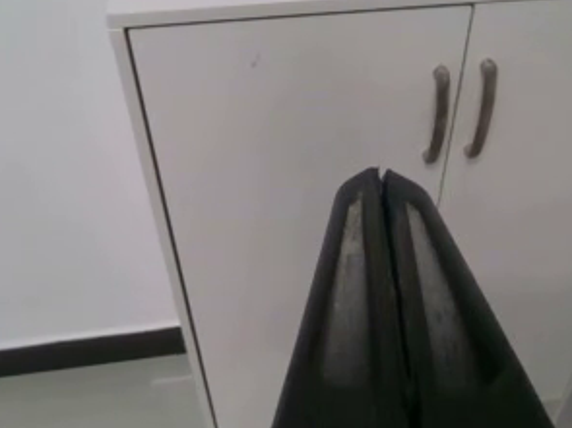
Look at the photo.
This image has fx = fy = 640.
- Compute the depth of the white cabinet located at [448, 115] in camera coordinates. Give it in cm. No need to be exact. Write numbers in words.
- fifty-four centimetres
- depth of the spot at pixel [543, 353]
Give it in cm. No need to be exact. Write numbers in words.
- eighty-three centimetres
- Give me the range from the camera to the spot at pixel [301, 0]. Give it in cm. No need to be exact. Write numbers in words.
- forty-four centimetres
